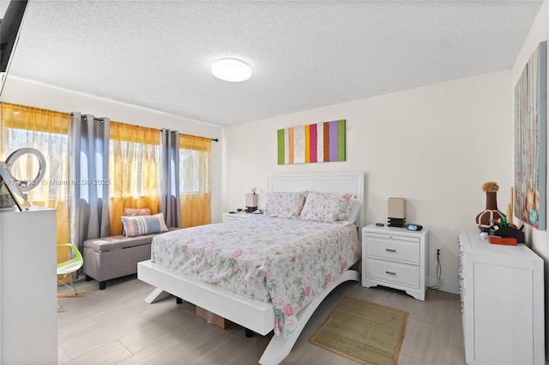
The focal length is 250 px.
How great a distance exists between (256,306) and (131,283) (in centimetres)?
231

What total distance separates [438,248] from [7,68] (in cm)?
379

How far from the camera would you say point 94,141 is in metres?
3.47

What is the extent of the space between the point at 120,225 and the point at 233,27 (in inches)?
126

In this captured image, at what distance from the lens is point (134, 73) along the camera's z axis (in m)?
2.74

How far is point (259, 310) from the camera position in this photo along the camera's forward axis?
1.72 metres

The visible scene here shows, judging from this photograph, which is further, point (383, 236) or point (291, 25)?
point (383, 236)

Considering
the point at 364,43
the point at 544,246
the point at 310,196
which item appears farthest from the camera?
the point at 310,196

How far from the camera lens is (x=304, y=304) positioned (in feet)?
6.66

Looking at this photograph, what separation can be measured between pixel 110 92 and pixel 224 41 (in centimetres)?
211

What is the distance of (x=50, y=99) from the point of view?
3135mm

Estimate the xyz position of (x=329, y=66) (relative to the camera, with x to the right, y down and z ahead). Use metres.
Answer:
(0.57, -1.20, 2.60)

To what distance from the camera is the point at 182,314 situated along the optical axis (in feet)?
8.09

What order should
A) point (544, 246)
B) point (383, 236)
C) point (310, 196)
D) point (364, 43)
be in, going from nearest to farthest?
point (544, 246) < point (364, 43) < point (383, 236) < point (310, 196)

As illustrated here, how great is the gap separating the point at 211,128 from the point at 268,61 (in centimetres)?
298

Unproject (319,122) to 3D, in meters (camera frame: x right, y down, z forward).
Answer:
(0.71, -0.94, 3.97)

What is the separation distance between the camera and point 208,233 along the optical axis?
266 centimetres

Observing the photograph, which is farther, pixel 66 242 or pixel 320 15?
pixel 66 242

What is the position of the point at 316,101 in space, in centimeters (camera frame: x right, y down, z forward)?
(61, -119, 369)

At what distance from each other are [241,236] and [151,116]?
2864mm

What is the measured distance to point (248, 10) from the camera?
177 cm

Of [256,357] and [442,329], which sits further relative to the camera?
[442,329]

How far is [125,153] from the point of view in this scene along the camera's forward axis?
3.78 meters
